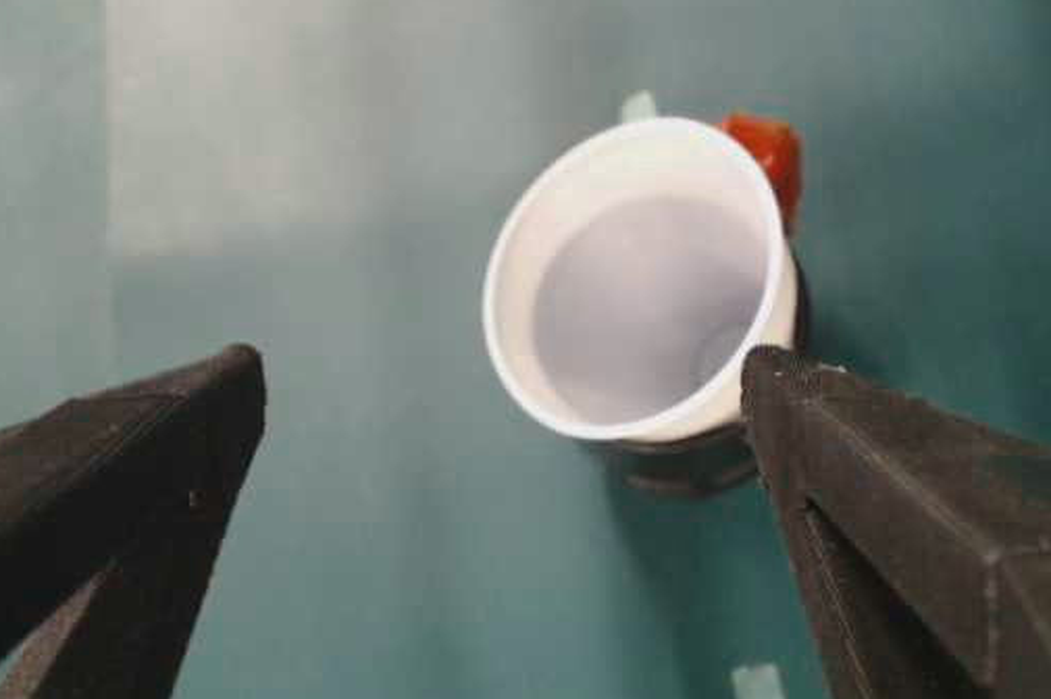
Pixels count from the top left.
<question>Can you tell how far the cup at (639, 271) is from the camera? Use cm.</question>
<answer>36.2 cm</answer>
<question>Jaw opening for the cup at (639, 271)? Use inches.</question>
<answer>3.0 in</answer>
